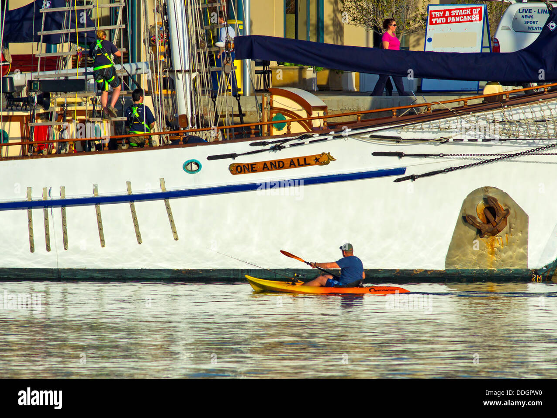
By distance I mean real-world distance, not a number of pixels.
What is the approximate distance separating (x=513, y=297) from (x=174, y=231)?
5.15 m

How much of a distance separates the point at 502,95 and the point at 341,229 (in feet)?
10.4

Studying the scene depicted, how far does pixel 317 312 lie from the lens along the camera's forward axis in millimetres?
10718

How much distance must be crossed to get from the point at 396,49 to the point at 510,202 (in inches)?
193

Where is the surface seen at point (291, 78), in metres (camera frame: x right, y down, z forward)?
(0.33, -3.42, 21.31)

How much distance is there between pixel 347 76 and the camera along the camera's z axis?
20794 mm

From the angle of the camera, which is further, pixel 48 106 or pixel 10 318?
pixel 48 106

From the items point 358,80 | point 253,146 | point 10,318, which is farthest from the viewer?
point 358,80

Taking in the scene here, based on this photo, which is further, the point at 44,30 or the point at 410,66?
the point at 44,30

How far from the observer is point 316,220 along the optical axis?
40.9 ft

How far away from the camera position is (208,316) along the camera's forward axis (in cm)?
1024

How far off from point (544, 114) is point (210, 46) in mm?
7430

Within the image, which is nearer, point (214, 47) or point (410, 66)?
point (410, 66)

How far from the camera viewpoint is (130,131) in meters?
13.1

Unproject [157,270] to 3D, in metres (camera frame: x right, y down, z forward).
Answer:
(-1.92, 0.98, 12.82)

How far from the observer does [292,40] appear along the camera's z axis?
39.1 ft

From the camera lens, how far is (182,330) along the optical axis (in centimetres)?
948

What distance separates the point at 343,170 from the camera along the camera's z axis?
1226 centimetres

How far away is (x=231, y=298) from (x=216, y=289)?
0.81 meters

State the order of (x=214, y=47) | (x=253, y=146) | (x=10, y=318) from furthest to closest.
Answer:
(x=214, y=47) → (x=253, y=146) → (x=10, y=318)

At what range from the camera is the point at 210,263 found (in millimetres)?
12752

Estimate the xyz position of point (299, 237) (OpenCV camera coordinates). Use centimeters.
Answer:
(33, 44, 1254)

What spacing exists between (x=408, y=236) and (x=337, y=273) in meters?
1.24
